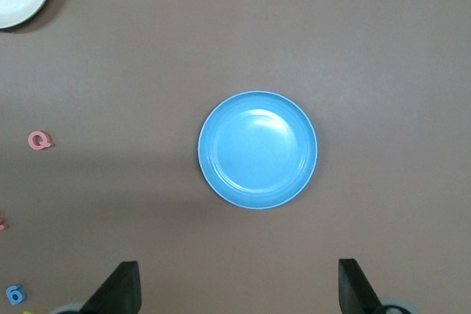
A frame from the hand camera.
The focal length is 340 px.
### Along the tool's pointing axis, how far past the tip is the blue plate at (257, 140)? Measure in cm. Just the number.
41.5

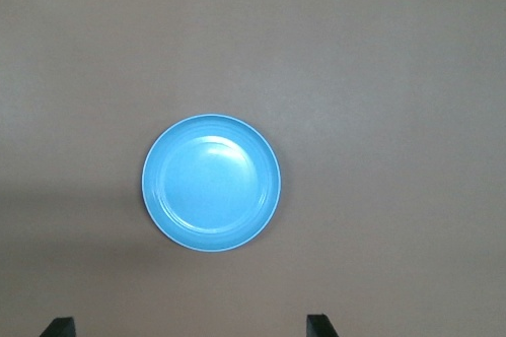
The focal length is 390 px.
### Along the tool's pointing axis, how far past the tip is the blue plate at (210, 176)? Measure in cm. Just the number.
41.5

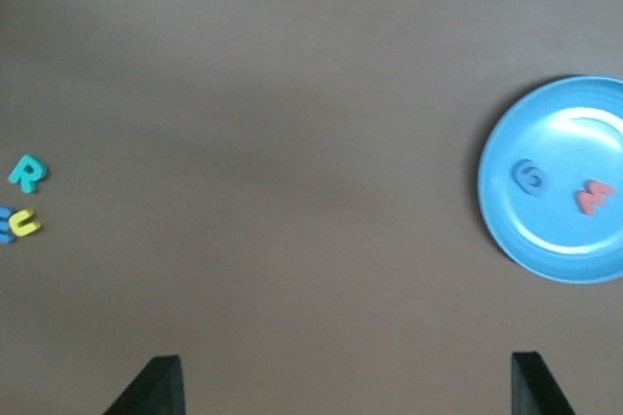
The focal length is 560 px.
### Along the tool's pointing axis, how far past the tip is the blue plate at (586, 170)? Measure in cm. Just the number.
36.8

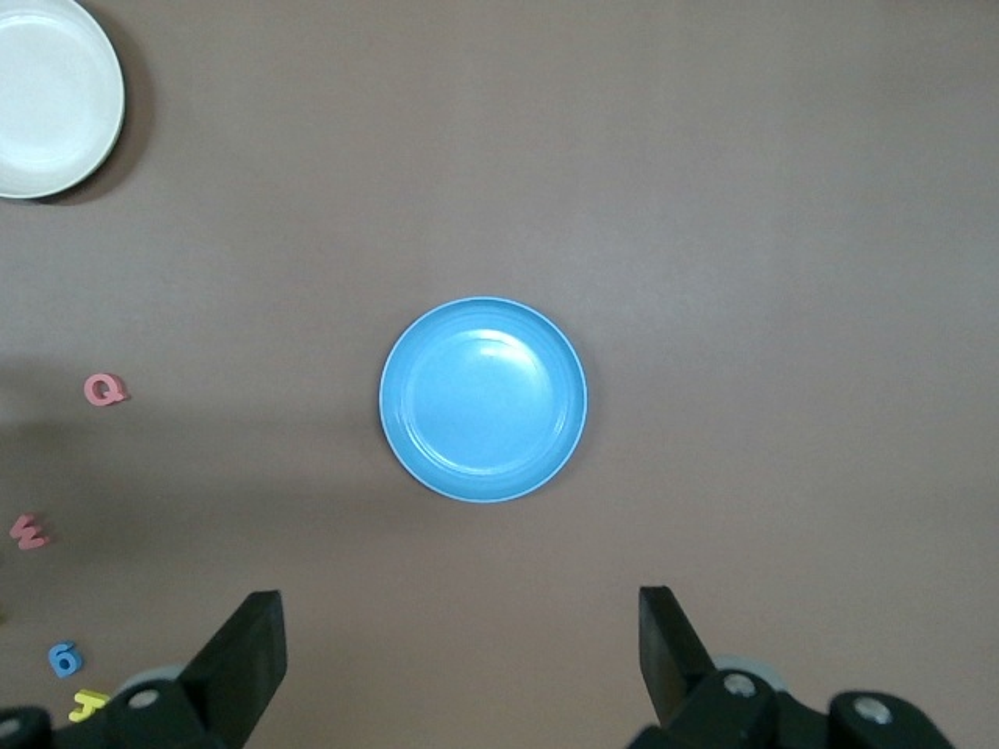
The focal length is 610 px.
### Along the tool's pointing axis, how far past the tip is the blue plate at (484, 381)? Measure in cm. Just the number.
43.0

